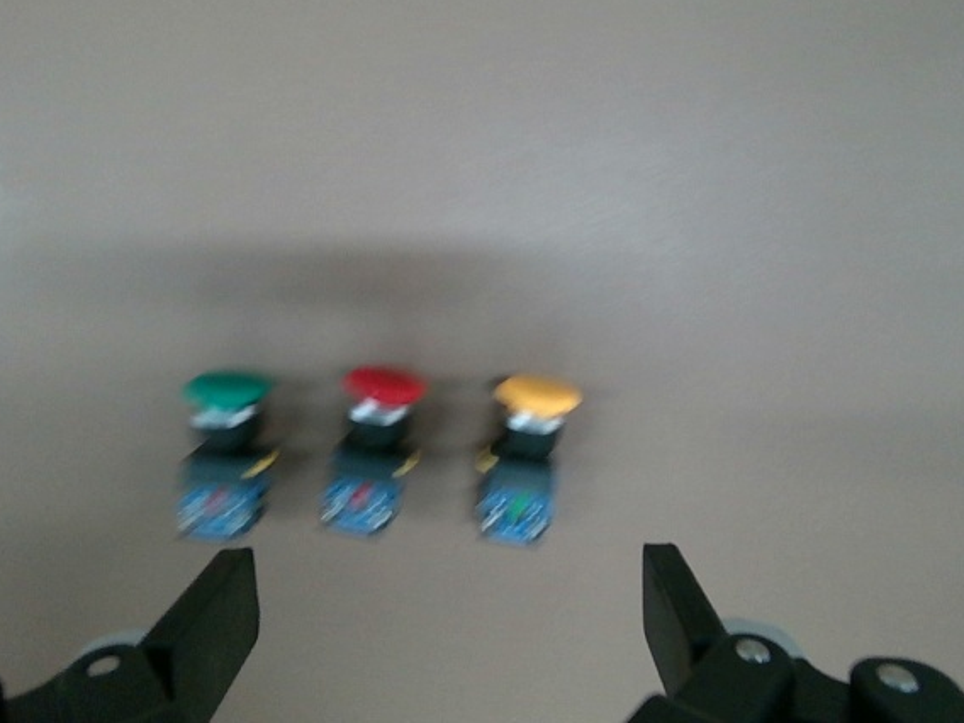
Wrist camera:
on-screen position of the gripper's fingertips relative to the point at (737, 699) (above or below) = above
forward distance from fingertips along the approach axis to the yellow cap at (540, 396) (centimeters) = 16.2
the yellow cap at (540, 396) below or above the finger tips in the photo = above
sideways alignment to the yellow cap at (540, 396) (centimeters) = right: 3.6
